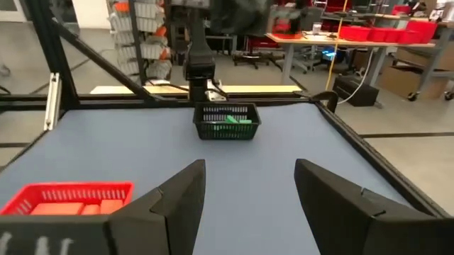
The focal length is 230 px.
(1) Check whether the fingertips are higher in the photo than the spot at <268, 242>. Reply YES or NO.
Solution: YES
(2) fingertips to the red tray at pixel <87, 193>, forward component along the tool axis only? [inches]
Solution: 6.8
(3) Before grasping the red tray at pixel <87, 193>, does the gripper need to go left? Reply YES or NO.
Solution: YES
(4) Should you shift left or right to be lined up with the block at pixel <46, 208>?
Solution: left
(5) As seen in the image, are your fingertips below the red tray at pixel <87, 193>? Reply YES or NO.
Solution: NO
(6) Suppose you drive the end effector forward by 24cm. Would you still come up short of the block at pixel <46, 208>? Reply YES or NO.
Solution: NO
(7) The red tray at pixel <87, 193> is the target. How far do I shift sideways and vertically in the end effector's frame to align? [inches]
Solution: left 8.3, then down 5.7
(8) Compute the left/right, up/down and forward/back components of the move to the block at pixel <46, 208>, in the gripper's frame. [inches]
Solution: left 10.0, then down 6.0, then forward 6.0
